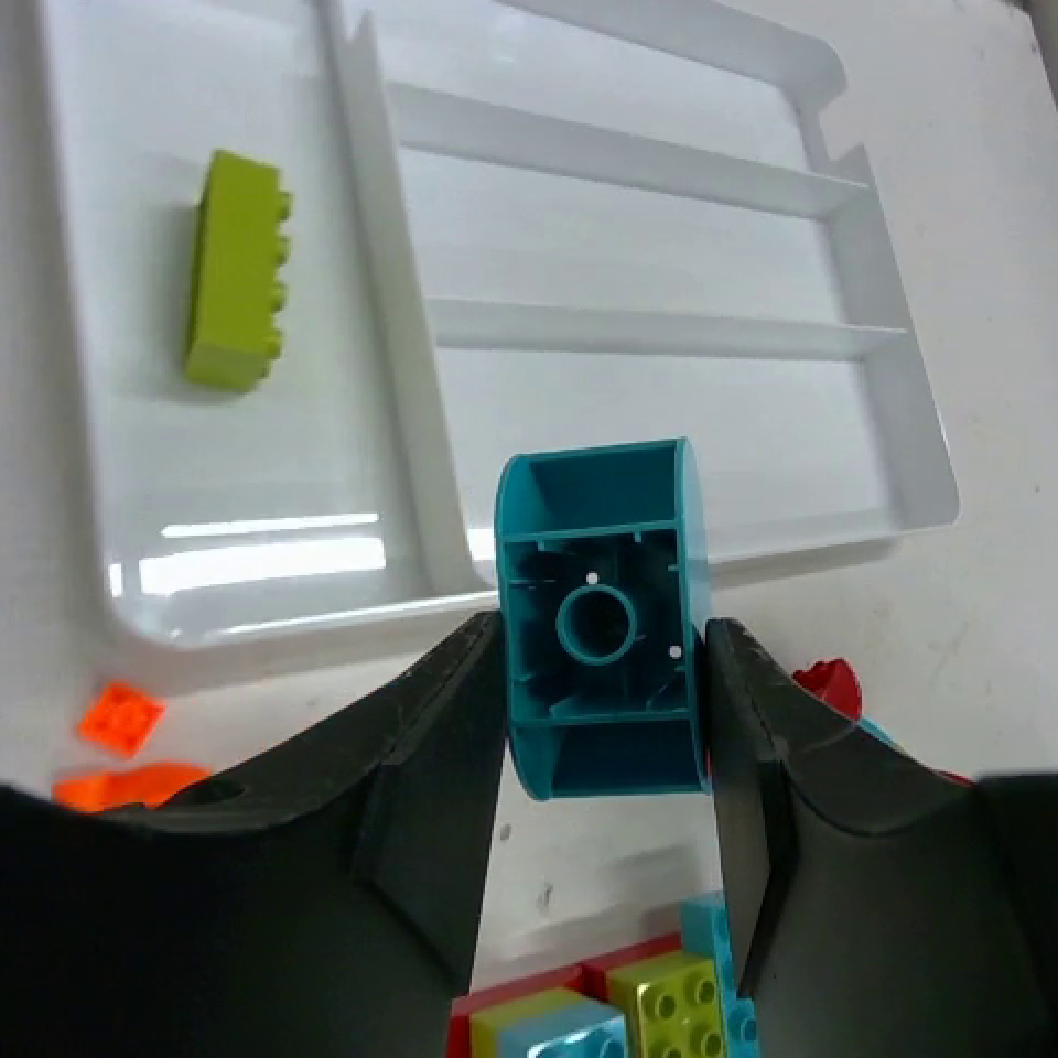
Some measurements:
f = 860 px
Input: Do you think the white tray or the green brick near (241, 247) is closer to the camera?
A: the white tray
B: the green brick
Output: B
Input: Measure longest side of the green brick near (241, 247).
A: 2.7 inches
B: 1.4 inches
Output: A
